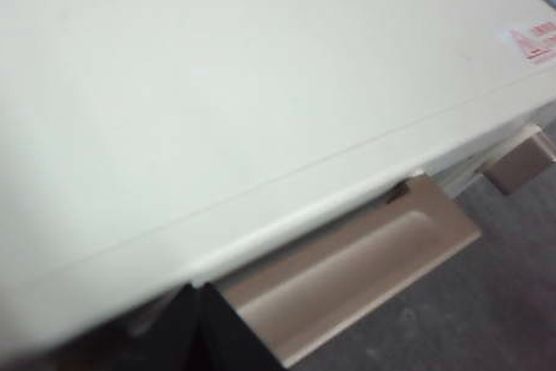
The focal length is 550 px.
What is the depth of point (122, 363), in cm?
8.8
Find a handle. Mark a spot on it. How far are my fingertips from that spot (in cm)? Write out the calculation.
Where the fingertips would meet: at (204, 298), depth ≈ 12.3 cm
Handle: at (349, 273), depth ≈ 15.1 cm
Forward = object depth − fingertip depth = 15.1 − 12.3 = 2.8 cm
Right of the fingertips ≈ 4.0 cm
Down from the fingertips ≈ 0.0 cm
Total distance = √(forward² + right² + down²) = √(2.8² + 4.0² + 0.0²) = 4.9 cm
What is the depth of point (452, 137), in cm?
16.4
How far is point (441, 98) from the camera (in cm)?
17.3
